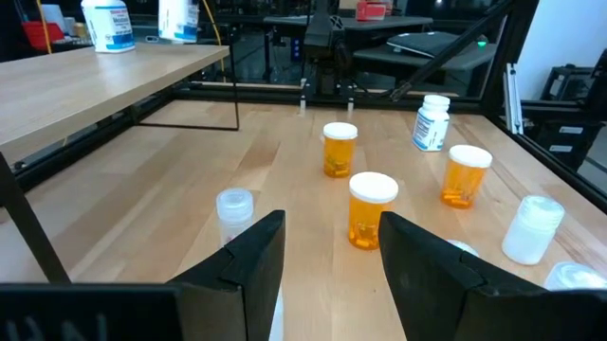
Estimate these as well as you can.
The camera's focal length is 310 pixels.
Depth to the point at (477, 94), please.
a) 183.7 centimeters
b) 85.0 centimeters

b

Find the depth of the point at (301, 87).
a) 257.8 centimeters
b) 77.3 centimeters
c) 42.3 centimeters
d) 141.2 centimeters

b

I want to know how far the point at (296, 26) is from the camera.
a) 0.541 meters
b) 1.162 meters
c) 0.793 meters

b

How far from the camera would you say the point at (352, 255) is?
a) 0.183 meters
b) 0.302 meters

b

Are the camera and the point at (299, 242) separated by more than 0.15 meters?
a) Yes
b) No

a

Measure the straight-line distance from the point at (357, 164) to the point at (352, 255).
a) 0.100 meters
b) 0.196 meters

b

